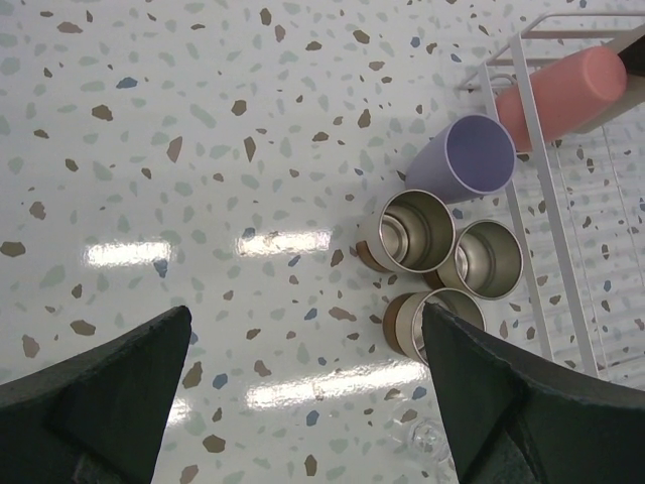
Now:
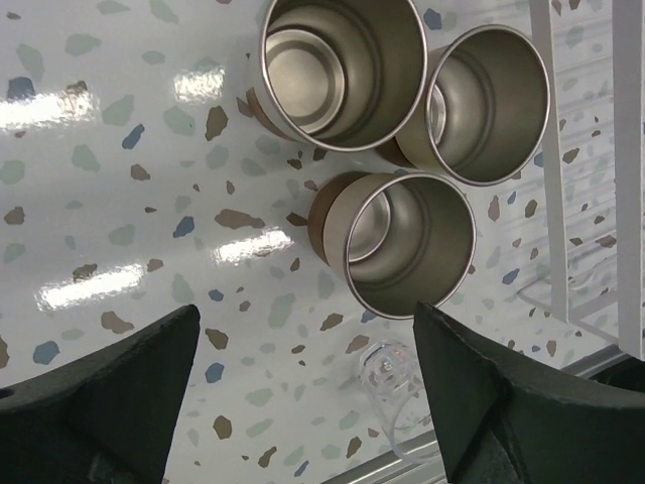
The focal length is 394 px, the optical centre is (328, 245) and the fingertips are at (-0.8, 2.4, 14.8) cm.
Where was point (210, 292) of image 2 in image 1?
[318, 358]
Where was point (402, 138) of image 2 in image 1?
[442, 272]
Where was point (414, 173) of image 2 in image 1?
[449, 288]
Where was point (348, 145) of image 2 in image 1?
[414, 269]
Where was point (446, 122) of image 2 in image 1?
[468, 269]
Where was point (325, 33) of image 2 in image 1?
[399, 218]
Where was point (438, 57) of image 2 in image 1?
[460, 232]
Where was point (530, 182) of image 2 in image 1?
[527, 314]
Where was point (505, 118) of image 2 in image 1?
[501, 267]
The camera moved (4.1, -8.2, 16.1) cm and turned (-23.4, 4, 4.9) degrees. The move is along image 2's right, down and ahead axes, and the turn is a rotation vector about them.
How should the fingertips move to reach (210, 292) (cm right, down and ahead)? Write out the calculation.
Match in image 1: (318, 358)
Lens distortion: small
Without the rotation = (318, 358) rotated by (23.4, -4, -4.9) degrees = (293, 196)
Parallax in y = 196 - 292 = -96 px
Pixels from centre = 196 - 245 = -49 px
Depth = (focal length * move down - pixels from centre * move ahead) / parallax = (394 * (-8.2) - (-49) * 16.1) / (-96) = (-3230.8 - (-788.9)) / (-96) = -2441.9 / (-96) = 25.4 cm
Right of the camera = (x - centre x) * depth / focal length = (210 - 328) * 25.4 / 394 = -7.6 cm
Down from the camera = (y - centre y) * depth / focal length = (292 - 245) * 25.4 / 394 = 3.0 cm
Offset = (right, down, depth) - fingertips = (-7.6, 3.0, 25.4) - (-0.8, 2.4, 14.8) = (-6.8, 0.6, 10.6) cm
Between the fingers? no
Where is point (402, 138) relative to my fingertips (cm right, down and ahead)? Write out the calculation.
Match in image 1: (442, 272)
Lens distortion: small
Without the rotation = (442, 272) rotated by (23.4, -4, -4.9) degrees = (413, 97)
Parallax in y = 97 - 138 = -41 px
Pixels from centre = 97 - 245 = -148 px
Depth = (focal length * move down - pixels from centre * move ahead) / parallax = (394 * (-8.2) - (-148) * 16.1) / (-41) = (-3230.8 - (-2382.8)) / (-41) = -848 / (-41) = 20.7 cm
Right of the camera = (x - centre x) * depth / focal length = (402 - 328) * 20.7 / 394 = 3.9 cm
Down from the camera = (y - centre y) * depth / focal length = (138 - 245) * 20.7 / 394 = -5.6 cm
Offset = (right, down, depth) - fingertips = (3.9, -5.6, 20.7) - (-0.8, 2.4, 14.8) = (4.7, -8.0, 5.9) cm
Between the fingers? no
